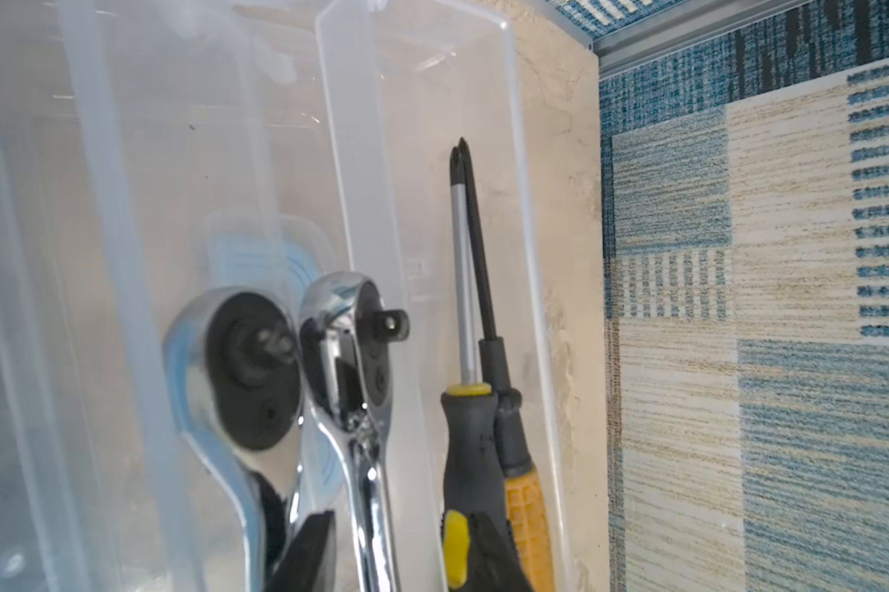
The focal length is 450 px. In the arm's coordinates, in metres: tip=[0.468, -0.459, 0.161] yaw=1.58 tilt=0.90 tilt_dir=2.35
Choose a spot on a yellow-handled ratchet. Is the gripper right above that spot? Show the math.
Yellow-handled ratchet: pixel (362, 423)
Spot straight below the gripper: (350, 521)
Gap right in the picture: about -0.001 m
Gap up in the picture: about 0.021 m
Picture right, in the arm's axes = (cos(yaw), sin(yaw)) = (cos(1.58), sin(1.58)) = (-0.009, 1.000)
Picture up, in the arm's axes = (-sin(yaw), cos(yaw)) = (-1.000, -0.009)
Move = gap right * picture right + gap up * picture up = -0.001 * (-0.009, 1.000) + 0.021 * (-1.000, -0.009) = (-0.021, -0.001) m
Target = tip + move = (0.468, -0.459) + (-0.021, -0.001) = (0.447, -0.460) m
Length of the move = sqrt((-0.021)^2 + (-0.001)^2) = 0.021 m
Lined up (within 0.02 m)? 0.021 >= 0.02, so no
